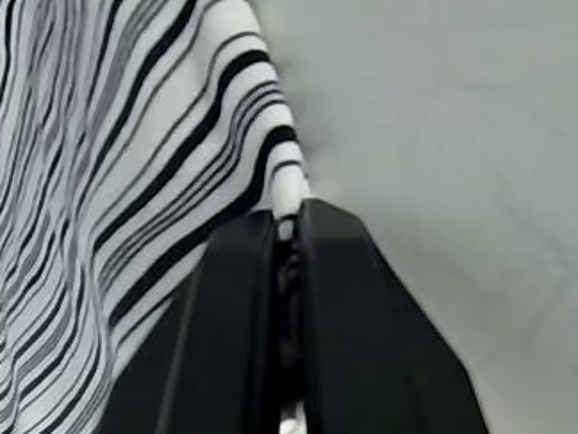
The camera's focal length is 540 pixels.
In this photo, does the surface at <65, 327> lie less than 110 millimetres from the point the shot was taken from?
No.
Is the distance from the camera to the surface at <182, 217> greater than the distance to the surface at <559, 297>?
Yes.
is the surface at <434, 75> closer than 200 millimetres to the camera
Yes.
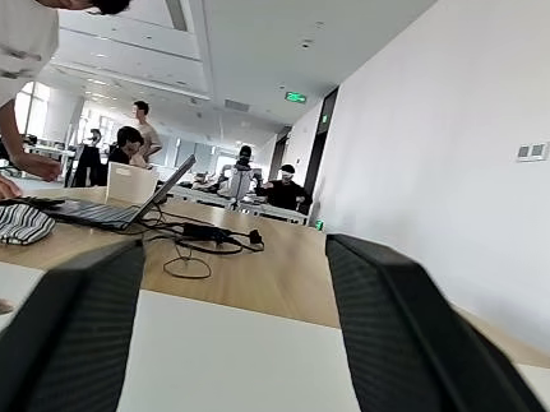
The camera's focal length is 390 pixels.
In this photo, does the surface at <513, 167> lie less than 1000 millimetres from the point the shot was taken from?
No.
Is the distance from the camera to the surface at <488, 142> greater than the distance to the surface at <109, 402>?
Yes.
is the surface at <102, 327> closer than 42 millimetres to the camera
No.
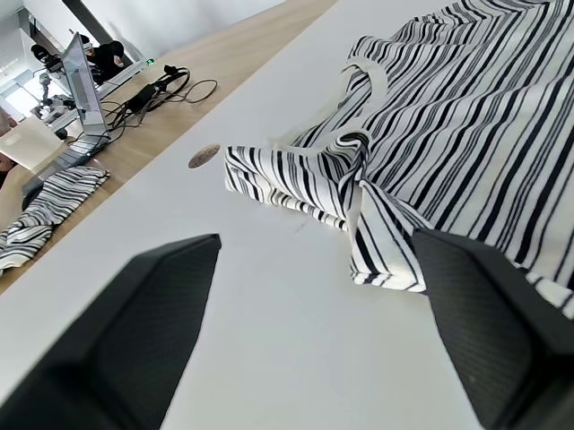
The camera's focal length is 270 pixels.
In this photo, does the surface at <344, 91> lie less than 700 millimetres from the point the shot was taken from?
Yes.
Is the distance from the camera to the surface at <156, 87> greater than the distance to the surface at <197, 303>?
Yes.
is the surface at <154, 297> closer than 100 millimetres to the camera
Yes.
